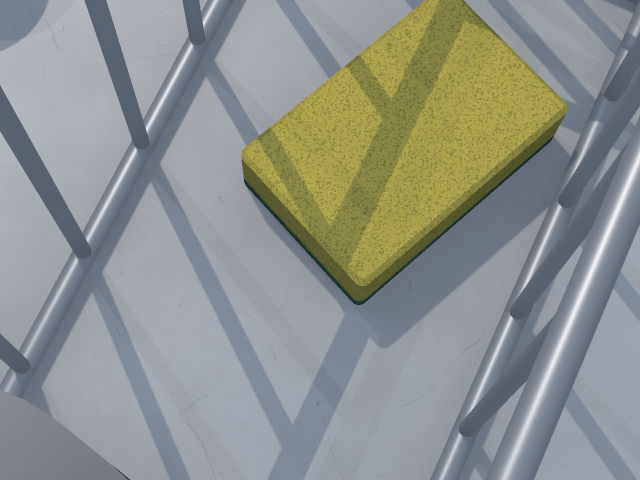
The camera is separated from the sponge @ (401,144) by 47 cm.
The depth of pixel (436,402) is 48 cm.
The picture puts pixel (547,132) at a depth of 48 cm.
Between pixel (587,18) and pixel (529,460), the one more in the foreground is pixel (529,460).
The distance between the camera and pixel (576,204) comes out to 49 cm.
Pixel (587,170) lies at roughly 45 cm from the camera.
